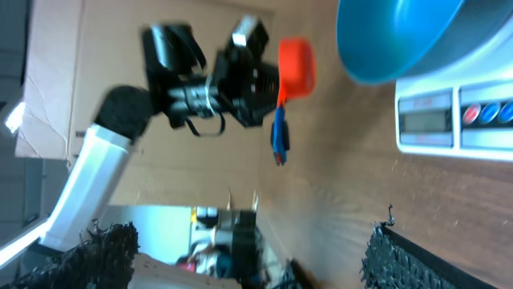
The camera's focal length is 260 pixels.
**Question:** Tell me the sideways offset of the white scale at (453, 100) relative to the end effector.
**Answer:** 18.0 cm to the right.

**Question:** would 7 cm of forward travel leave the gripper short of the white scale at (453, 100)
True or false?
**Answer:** True.

